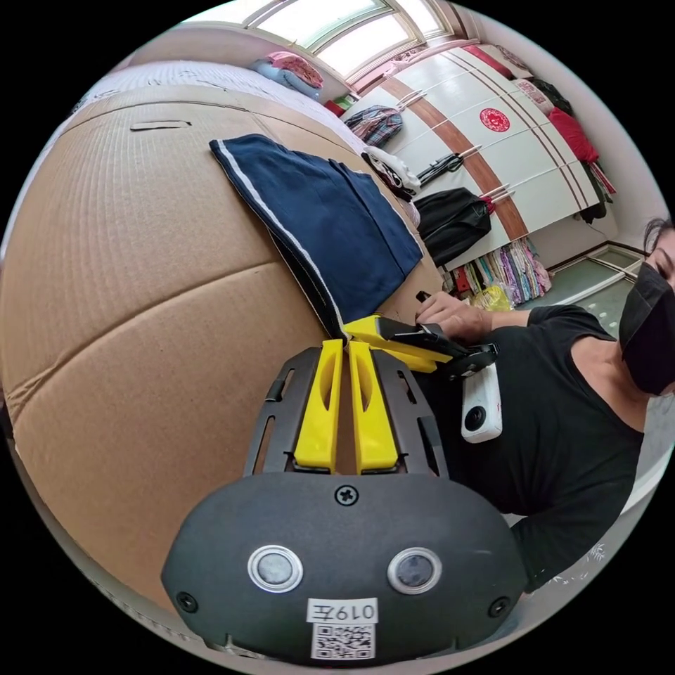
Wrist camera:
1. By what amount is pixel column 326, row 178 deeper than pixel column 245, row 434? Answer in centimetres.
26.6 centimetres
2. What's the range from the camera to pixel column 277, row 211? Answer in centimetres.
29.3 centimetres
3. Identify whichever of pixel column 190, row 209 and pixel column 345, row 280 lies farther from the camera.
pixel column 345, row 280
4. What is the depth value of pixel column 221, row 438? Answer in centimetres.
16.9 centimetres
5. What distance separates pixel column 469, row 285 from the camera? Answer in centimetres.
296.3 centimetres
